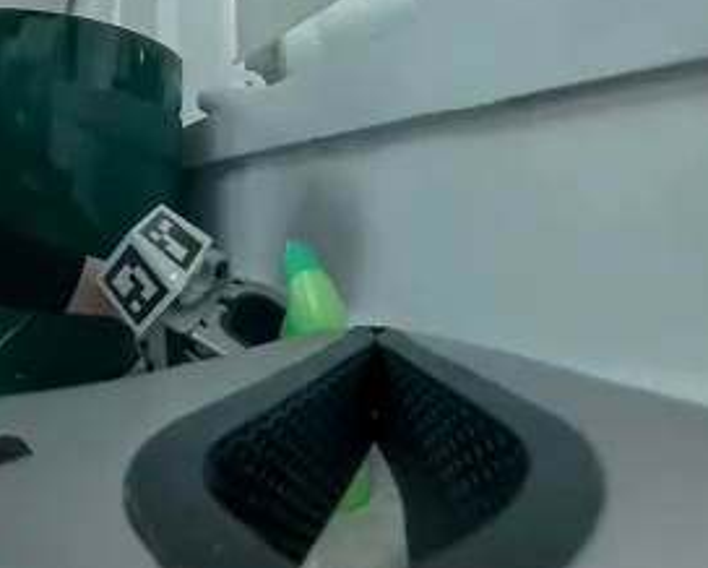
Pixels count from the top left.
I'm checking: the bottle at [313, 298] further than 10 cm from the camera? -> Yes
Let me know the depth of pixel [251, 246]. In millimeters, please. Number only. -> 690
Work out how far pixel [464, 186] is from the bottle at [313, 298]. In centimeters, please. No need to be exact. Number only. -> 17
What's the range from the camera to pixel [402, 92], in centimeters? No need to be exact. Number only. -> 34
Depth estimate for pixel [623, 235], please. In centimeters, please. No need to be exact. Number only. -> 25
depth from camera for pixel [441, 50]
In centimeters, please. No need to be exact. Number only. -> 30
